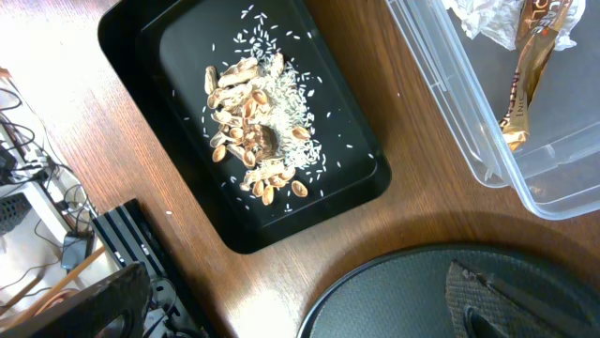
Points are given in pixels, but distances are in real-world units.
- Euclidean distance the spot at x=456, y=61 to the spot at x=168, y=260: 37.4 centimetres.
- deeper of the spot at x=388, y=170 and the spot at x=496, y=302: The spot at x=388, y=170.
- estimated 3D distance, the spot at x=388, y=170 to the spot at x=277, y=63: 15.1 centimetres.
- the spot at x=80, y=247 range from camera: 150.1 centimetres.
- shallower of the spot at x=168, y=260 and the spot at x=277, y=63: The spot at x=277, y=63.
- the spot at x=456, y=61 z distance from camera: 20.0 centimetres.
